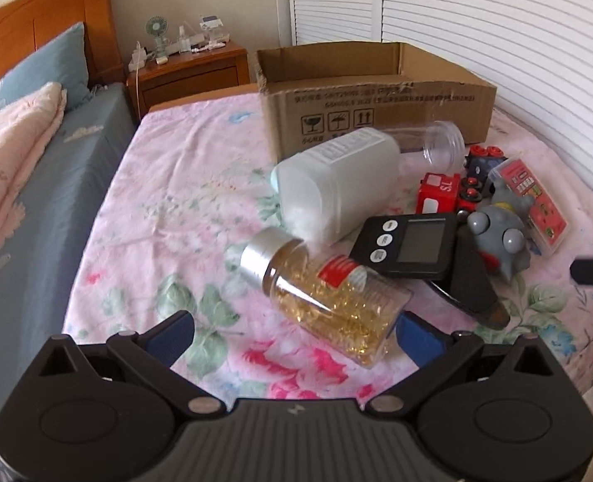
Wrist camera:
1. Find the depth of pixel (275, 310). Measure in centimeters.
19.1
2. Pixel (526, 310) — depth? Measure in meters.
0.169
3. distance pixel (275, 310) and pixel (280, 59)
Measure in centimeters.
40.1
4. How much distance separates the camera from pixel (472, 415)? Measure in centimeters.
5.0
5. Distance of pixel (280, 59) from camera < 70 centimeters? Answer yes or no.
yes
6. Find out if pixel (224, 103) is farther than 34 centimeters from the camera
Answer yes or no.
yes
